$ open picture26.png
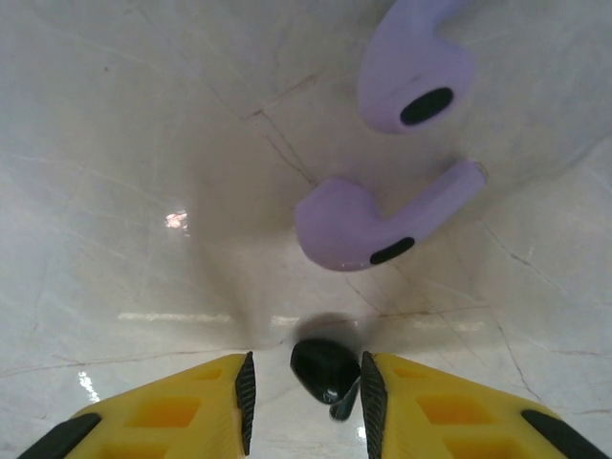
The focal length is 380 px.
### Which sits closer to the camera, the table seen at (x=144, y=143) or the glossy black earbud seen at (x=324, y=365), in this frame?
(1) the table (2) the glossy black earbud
(1) the table

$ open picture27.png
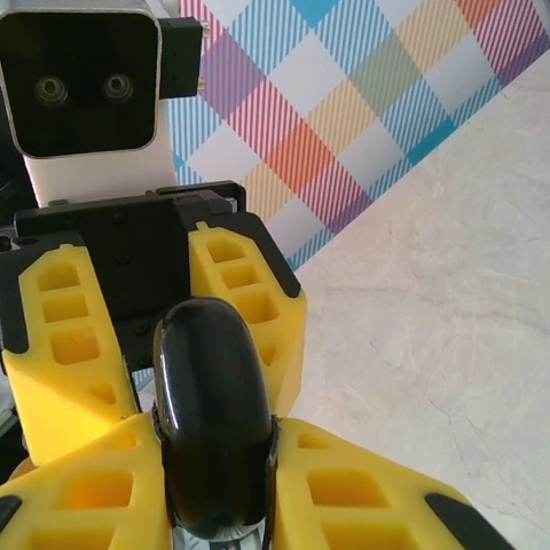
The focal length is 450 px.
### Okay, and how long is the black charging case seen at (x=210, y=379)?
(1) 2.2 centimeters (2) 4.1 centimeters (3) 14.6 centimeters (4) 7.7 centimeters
(2) 4.1 centimeters

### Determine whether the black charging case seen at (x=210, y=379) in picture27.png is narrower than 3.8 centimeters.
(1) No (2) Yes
(2) Yes

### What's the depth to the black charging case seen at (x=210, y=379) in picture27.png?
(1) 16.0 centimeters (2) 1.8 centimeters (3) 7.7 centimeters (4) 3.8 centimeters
(3) 7.7 centimeters

